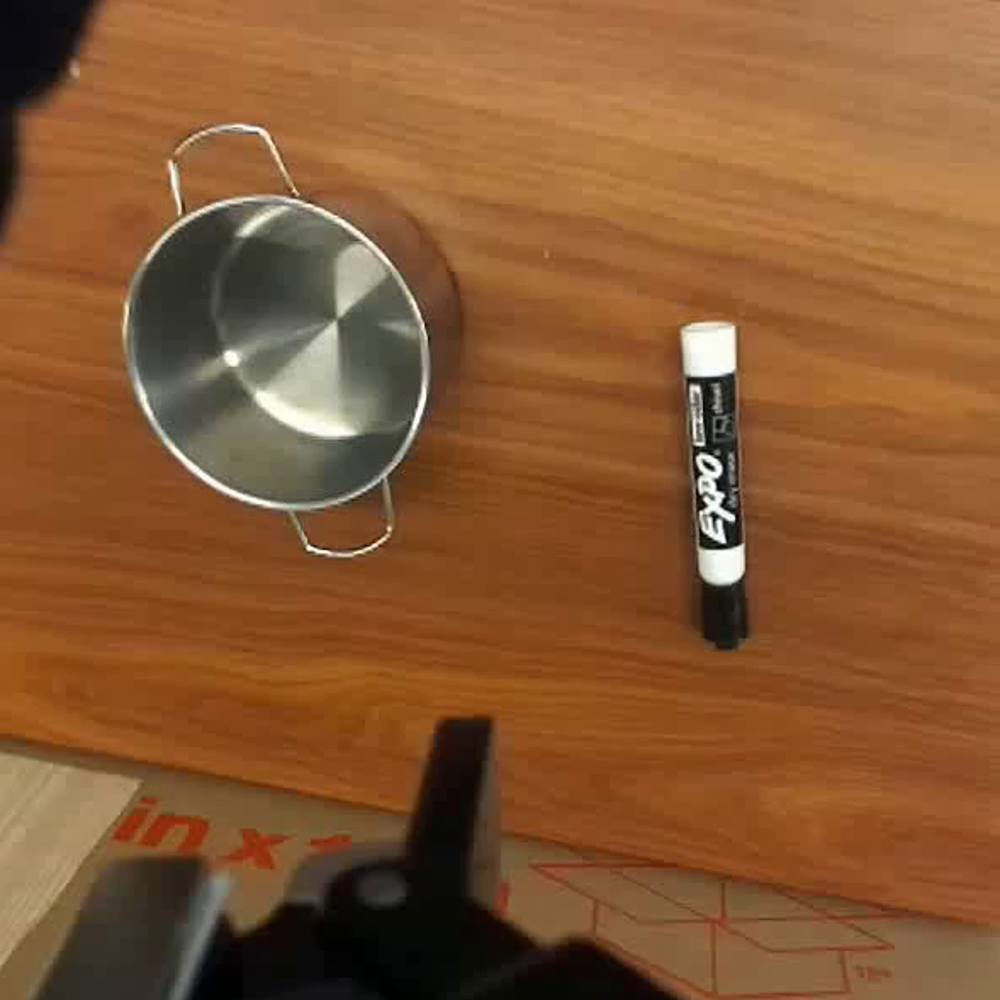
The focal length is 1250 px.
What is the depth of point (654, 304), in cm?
43.3
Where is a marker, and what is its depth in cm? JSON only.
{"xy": [710, 337], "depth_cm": 42.0}
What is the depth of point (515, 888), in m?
0.496
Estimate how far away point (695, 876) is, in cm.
52.3
